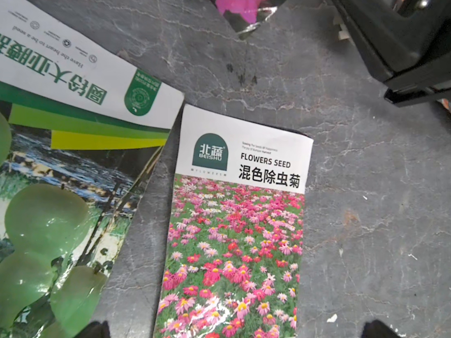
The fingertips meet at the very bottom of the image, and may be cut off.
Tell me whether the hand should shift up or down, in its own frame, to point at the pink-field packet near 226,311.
down
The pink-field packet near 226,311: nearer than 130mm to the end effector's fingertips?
yes
